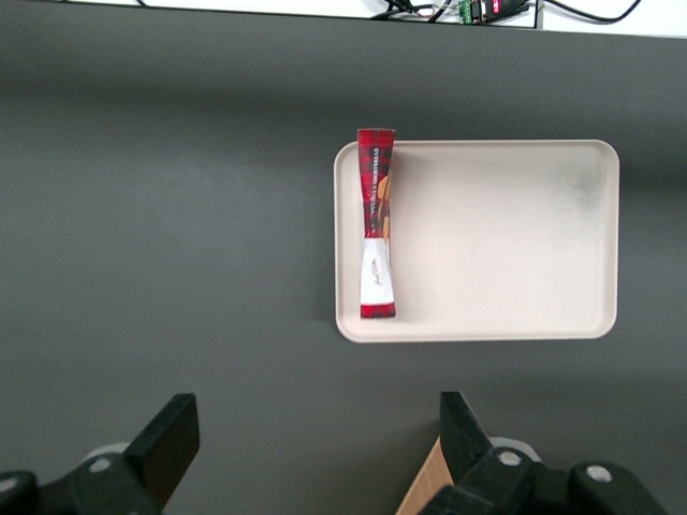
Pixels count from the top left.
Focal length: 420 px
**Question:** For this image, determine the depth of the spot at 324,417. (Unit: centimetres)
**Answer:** From where the picture was taken, the spot at 324,417 is about 57.5 centimetres away.

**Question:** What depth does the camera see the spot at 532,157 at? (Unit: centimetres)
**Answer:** From the viewpoint of this photo, the spot at 532,157 is 55.2 centimetres away.

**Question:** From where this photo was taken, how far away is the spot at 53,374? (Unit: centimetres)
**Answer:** The range from the camera to the spot at 53,374 is 57.1 centimetres.

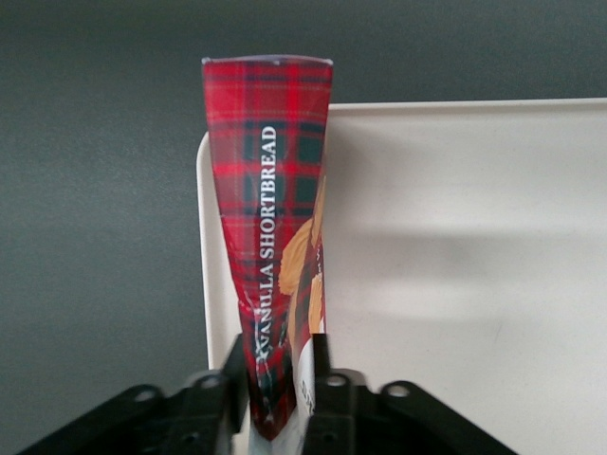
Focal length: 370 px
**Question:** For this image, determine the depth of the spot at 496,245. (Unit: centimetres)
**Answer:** From where the picture was taken, the spot at 496,245 is about 23.3 centimetres away.

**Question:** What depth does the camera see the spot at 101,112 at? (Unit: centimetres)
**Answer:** From the viewpoint of this photo, the spot at 101,112 is 22.2 centimetres away.

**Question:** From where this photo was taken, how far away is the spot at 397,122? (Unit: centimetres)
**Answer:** The range from the camera to the spot at 397,122 is 22.4 centimetres.

